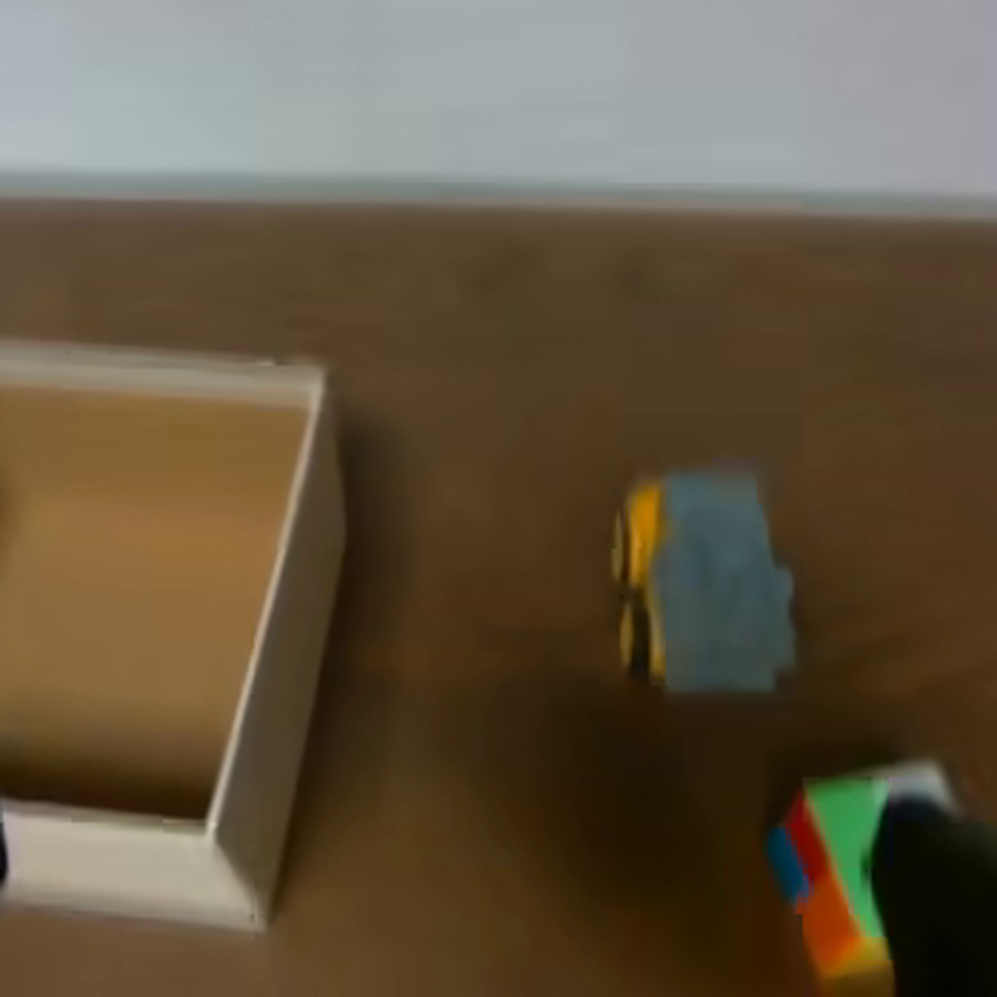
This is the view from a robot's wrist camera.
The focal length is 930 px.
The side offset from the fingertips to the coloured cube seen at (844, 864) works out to 14 centimeters right.
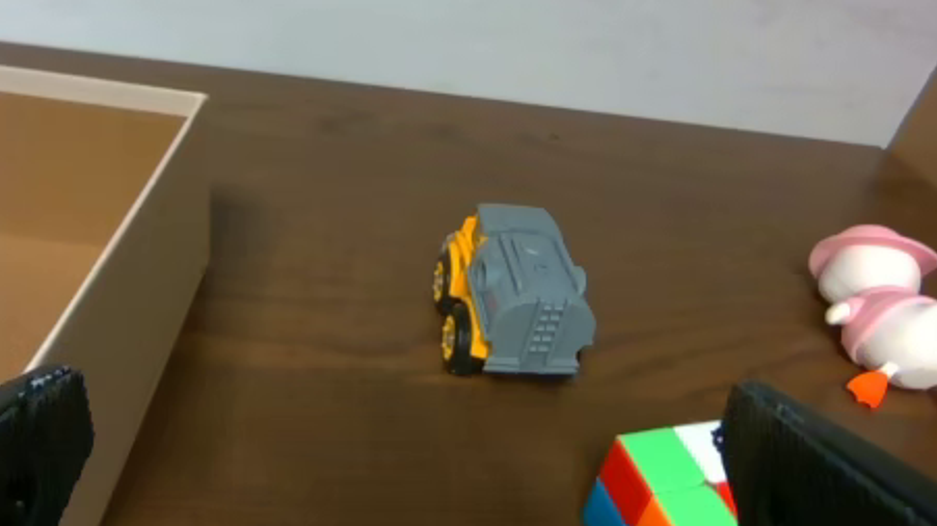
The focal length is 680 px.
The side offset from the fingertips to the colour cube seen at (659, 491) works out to 9 centimeters right.
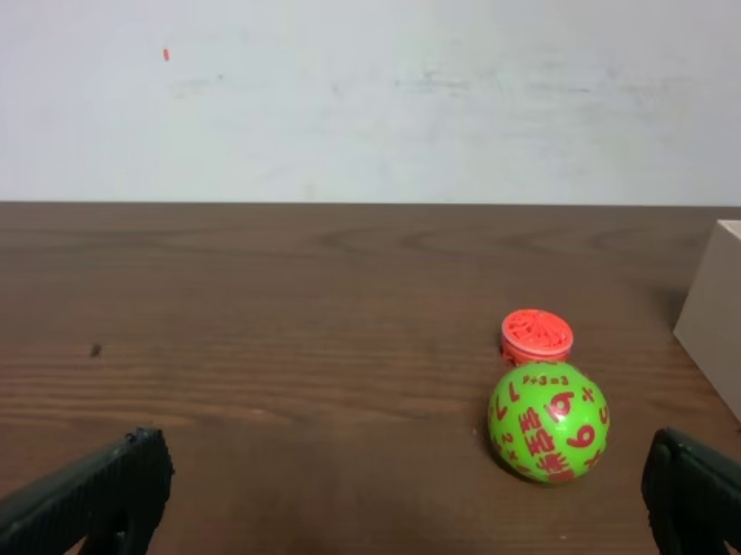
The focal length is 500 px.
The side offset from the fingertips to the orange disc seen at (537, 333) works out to 10 centimeters right.
